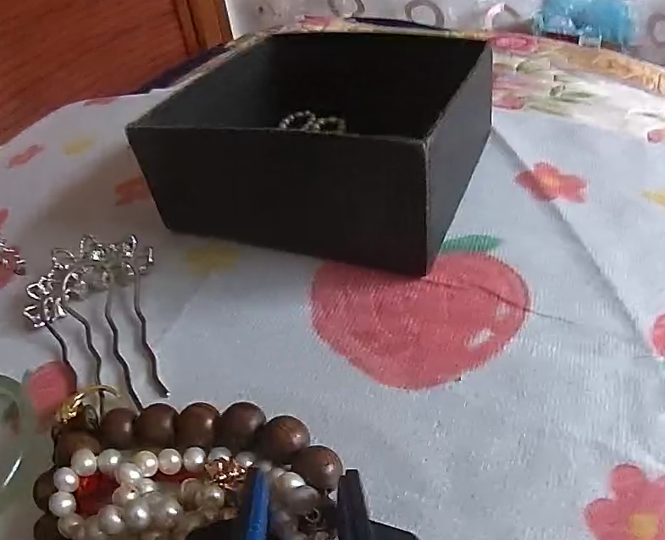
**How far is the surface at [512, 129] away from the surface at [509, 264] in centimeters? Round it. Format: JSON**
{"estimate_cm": 12}

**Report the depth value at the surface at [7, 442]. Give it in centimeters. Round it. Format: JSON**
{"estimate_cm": 16}

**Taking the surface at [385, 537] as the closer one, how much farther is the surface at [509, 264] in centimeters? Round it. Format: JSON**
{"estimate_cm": 11}

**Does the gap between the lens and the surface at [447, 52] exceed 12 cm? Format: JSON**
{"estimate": true}

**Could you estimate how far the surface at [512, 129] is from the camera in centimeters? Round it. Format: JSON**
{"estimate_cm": 28}

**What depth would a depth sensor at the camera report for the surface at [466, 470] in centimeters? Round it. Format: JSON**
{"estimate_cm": 13}

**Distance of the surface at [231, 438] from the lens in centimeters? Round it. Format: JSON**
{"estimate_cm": 14}

